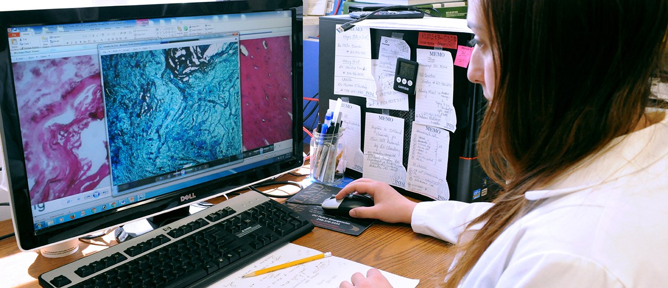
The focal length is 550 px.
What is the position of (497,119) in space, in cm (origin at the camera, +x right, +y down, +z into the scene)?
(20, -3, 69)

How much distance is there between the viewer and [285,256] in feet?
3.05

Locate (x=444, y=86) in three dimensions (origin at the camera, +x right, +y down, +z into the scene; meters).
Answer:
(0.24, -0.13, 1.18)

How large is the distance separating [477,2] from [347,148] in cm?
78

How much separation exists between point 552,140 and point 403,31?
0.65 meters

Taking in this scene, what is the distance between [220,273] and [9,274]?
1.15ft

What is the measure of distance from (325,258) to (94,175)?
393mm

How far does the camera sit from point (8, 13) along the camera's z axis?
723 millimetres

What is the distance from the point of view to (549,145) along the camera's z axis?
64 centimetres

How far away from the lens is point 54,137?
79 centimetres

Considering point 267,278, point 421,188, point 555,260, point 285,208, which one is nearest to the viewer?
point 555,260

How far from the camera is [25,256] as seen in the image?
95cm

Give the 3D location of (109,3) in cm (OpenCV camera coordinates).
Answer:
(-57, -36, 139)

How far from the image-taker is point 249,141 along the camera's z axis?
3.46 ft

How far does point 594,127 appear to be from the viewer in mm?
603

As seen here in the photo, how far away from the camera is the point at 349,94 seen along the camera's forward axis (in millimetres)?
1360

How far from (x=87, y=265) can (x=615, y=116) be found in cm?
74

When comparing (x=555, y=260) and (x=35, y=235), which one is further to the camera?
(x=35, y=235)

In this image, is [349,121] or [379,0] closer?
[349,121]

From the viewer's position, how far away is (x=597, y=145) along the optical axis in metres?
0.61

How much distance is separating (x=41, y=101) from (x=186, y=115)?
236 millimetres

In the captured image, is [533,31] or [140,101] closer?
[533,31]

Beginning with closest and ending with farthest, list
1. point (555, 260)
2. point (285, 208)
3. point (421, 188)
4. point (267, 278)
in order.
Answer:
point (555, 260) → point (267, 278) → point (285, 208) → point (421, 188)
